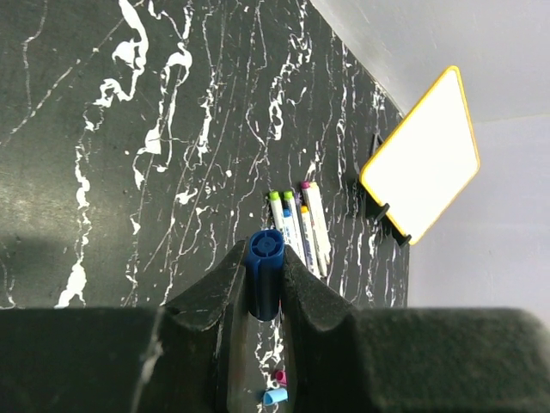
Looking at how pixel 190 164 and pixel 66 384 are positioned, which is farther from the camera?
pixel 190 164

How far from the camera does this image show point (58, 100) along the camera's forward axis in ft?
0.638

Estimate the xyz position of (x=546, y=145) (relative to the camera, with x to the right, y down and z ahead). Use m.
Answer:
(0.572, -0.130, 0.686)

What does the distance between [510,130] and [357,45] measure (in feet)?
1.458

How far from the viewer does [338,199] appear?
18.97 inches

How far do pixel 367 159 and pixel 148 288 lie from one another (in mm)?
437

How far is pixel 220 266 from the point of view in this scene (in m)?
0.112

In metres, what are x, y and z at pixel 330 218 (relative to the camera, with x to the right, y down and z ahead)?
(0.084, 0.013, 0.461)

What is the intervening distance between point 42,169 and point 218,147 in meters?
0.141

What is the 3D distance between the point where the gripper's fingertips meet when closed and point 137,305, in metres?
0.132

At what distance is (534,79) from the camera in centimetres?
59.6

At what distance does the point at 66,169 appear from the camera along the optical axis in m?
0.198

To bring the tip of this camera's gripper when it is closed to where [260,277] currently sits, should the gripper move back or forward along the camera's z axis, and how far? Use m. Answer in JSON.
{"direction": "back", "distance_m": 0.038}

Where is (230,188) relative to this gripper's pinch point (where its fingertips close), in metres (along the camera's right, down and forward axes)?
(-0.033, -0.038, 0.159)

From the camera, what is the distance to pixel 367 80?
57.6cm

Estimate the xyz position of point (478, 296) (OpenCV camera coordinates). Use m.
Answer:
(0.444, 0.185, 0.706)

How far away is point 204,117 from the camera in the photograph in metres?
0.285

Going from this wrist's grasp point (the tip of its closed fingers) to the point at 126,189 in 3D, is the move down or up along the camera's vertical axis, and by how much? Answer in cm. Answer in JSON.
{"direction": "up", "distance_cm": 3.2}

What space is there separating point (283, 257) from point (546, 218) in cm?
77.1

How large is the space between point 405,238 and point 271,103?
1.347ft

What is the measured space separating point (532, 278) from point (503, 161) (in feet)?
0.821

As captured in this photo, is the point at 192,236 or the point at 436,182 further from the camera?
the point at 436,182

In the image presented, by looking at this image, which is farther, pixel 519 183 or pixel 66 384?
pixel 519 183

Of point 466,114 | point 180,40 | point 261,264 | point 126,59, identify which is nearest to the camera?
point 261,264

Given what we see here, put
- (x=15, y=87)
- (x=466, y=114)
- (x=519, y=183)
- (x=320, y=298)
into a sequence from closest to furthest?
(x=320, y=298), (x=15, y=87), (x=466, y=114), (x=519, y=183)

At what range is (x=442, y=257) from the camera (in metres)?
0.760

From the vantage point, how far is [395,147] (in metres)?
0.485
